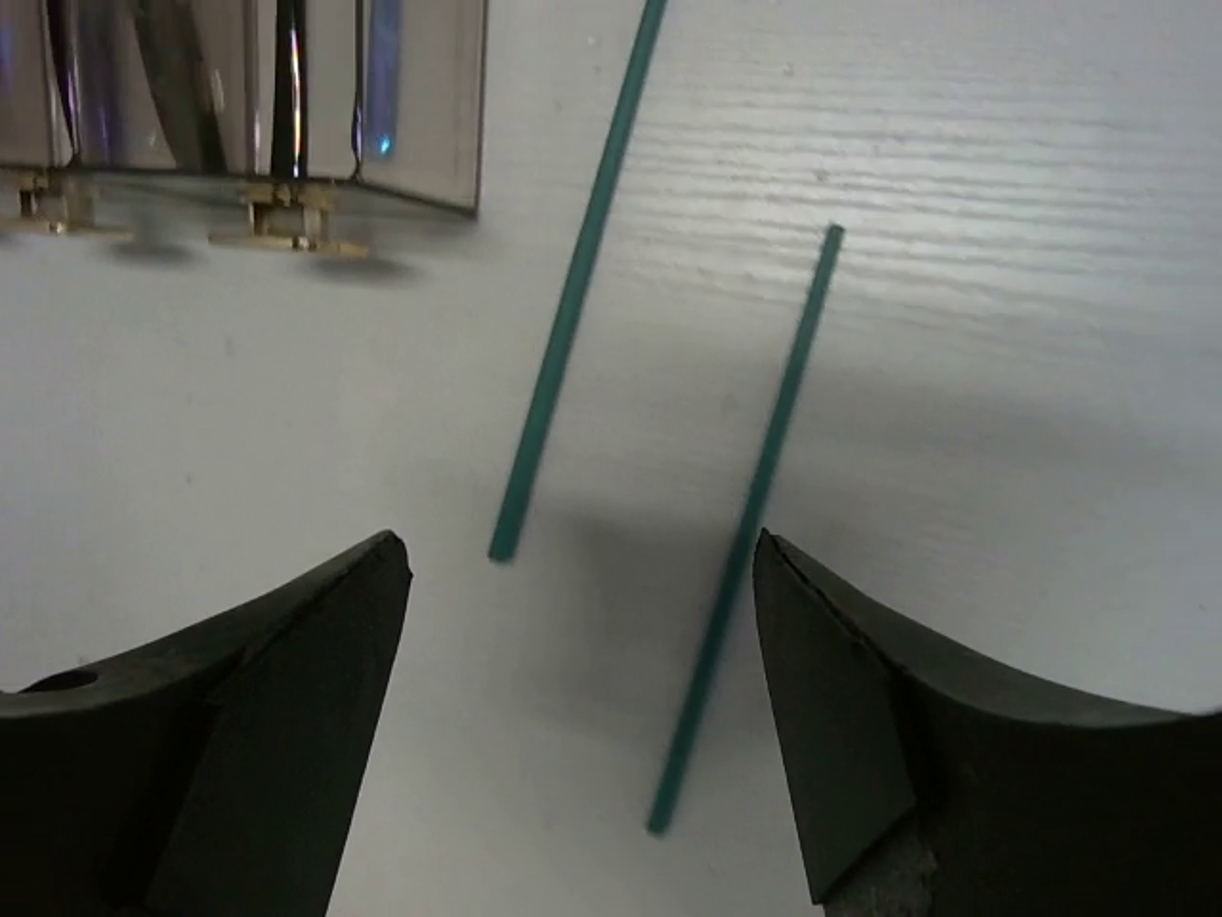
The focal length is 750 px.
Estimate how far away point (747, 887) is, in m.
0.235
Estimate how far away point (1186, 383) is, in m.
0.178
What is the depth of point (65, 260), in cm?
26.0
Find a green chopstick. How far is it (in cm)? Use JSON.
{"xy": [791, 383], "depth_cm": 20.2}
